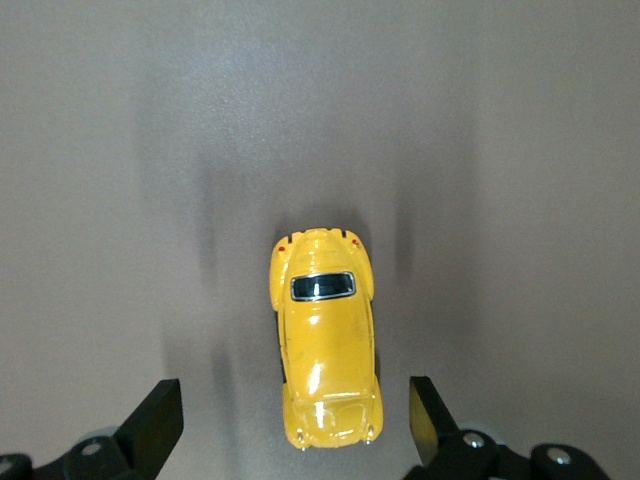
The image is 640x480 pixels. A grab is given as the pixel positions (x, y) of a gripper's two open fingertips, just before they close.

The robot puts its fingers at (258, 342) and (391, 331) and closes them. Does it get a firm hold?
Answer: Yes

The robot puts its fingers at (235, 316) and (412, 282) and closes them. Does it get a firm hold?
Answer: Yes

